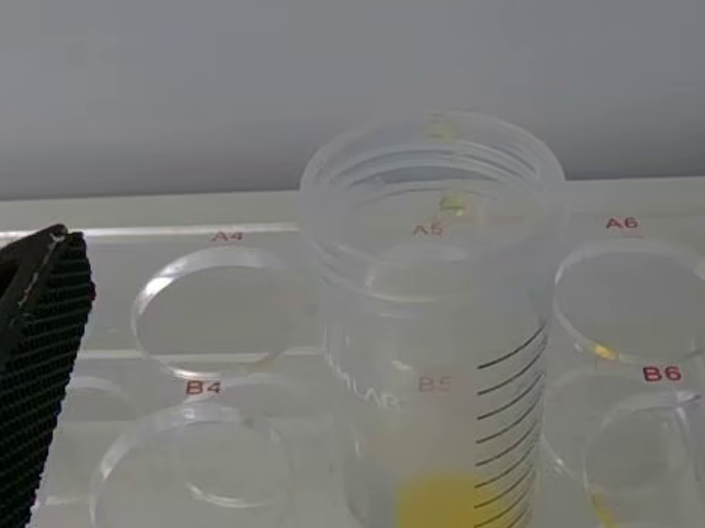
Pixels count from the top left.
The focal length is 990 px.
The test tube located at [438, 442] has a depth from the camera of 12.3 centimetres.
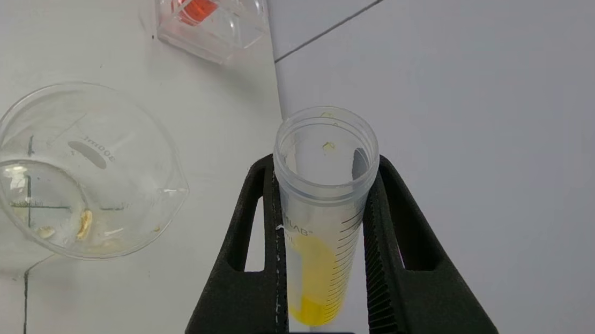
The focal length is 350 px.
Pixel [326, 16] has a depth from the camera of 43.9 centimetres.
